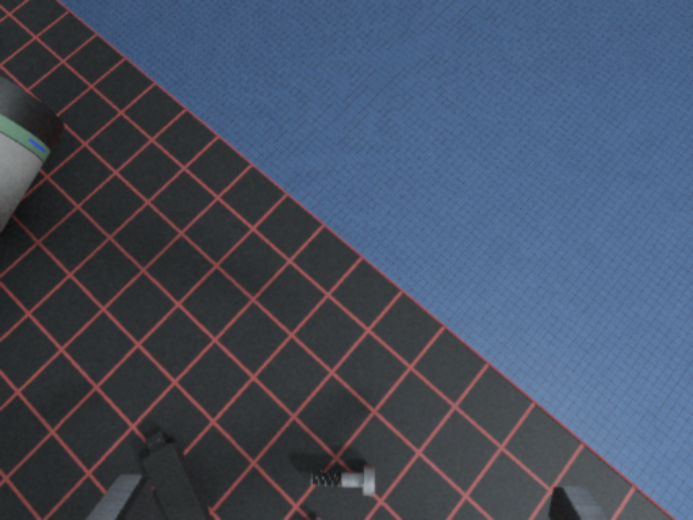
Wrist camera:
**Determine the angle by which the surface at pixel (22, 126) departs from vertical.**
Approx. 15 deg.

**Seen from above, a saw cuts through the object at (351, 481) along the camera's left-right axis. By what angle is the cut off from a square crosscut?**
Approx. 84 deg.

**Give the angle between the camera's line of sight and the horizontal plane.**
Approx. 75 deg.

